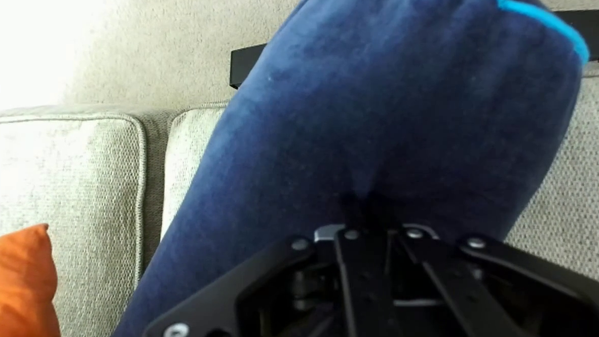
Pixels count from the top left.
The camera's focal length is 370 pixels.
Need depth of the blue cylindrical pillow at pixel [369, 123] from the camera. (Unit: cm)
roughly 14.5 cm
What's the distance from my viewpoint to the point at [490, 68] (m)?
roughly 0.137 m
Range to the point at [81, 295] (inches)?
roughly 16.2 in
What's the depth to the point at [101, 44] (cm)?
roughly 108.3 cm
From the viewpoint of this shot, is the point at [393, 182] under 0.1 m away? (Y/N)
N
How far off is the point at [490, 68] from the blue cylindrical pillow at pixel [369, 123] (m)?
roughly 0.047 m
